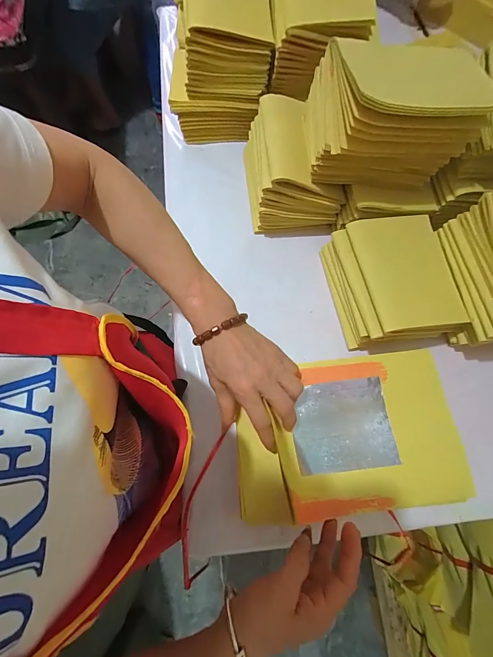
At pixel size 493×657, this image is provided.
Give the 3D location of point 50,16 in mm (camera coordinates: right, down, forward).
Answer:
(-809, -1285, 1290)

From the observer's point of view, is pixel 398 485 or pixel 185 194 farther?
pixel 185 194

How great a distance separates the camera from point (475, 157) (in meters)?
0.376

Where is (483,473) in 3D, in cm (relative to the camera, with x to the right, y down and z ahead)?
(29.8, 18.2, 39.4)

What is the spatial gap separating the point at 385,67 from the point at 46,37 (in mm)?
1680

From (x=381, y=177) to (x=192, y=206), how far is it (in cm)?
32.0

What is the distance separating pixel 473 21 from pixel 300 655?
1.804 metres

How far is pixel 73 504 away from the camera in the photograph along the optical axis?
146 mm

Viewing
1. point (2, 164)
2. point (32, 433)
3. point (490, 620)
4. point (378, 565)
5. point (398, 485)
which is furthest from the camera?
point (378, 565)

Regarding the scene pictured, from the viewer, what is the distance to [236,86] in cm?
47.8

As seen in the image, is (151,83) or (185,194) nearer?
(185,194)

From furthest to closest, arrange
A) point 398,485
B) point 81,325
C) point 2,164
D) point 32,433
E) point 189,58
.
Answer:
1. point 189,58
2. point 398,485
3. point 2,164
4. point 81,325
5. point 32,433

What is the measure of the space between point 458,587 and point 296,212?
0.833 metres

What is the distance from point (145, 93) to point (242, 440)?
203.0 cm

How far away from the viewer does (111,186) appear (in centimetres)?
29.5

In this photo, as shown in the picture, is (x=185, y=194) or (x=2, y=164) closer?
(x=2, y=164)

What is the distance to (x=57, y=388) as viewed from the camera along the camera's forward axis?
0.156 metres

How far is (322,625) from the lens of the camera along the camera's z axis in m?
0.236

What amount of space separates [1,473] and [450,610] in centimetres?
96.5

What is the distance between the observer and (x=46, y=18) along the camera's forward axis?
1.292 metres

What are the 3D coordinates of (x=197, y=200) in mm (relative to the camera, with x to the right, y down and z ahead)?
(-88, -231, 566)

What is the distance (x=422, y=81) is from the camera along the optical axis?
39.0 centimetres

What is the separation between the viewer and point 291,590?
0.803 ft
